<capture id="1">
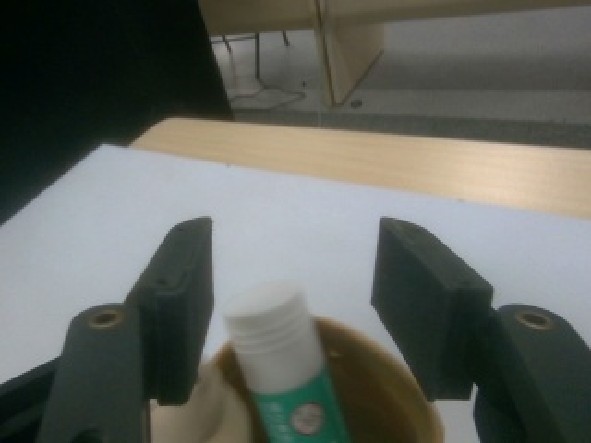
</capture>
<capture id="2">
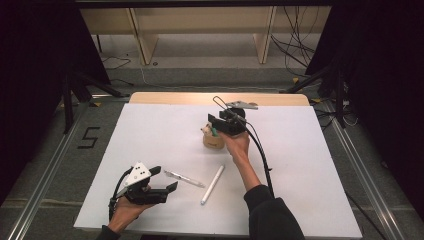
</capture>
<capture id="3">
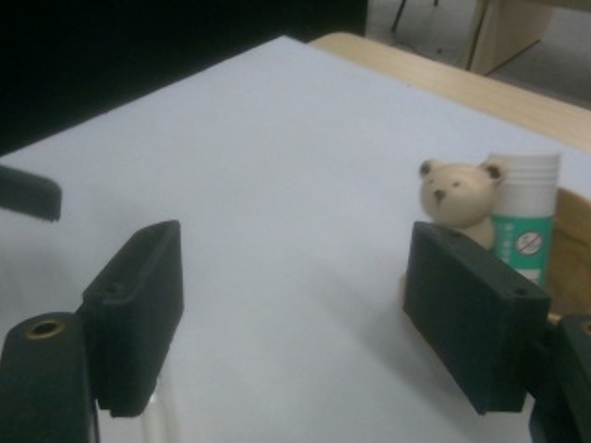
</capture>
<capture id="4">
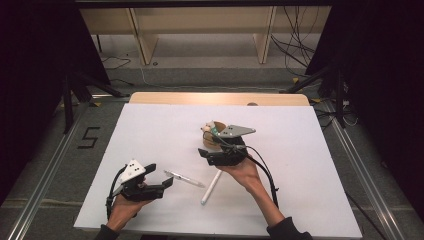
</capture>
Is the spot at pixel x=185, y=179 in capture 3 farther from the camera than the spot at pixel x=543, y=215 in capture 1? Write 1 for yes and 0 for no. 1
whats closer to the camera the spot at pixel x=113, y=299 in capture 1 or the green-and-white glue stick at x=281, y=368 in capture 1 green-and-white glue stick at x=281, y=368 in capture 1
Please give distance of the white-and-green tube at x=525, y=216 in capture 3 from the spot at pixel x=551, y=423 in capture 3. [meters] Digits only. 0.121
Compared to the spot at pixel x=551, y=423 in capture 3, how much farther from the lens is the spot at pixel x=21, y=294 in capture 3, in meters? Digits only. 0.186
